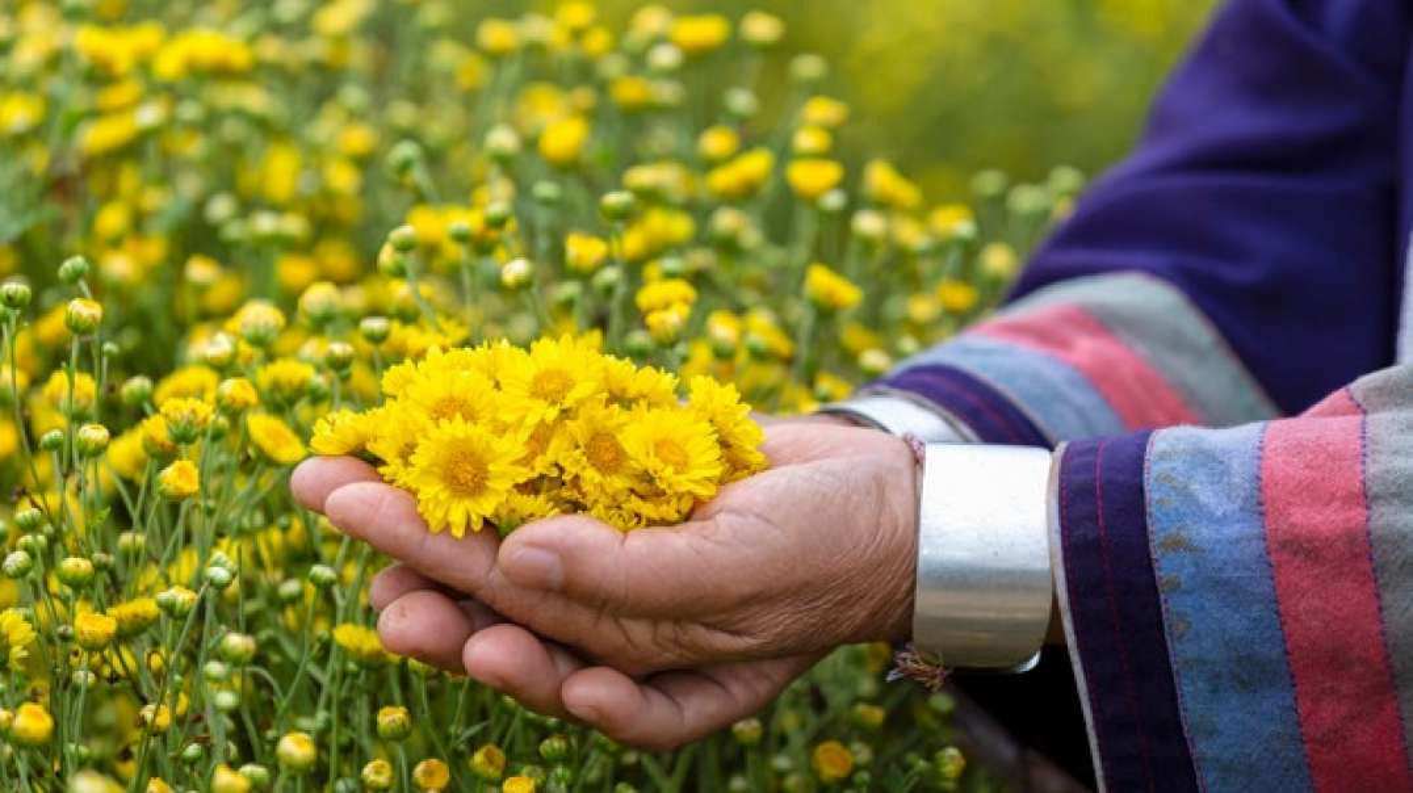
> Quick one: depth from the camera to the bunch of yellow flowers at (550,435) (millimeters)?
824 mm.
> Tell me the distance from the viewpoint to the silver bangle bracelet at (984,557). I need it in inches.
33 in.
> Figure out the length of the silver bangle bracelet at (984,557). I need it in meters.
0.07 m.
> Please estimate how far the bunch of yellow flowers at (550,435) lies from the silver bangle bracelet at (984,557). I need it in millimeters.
135 mm.
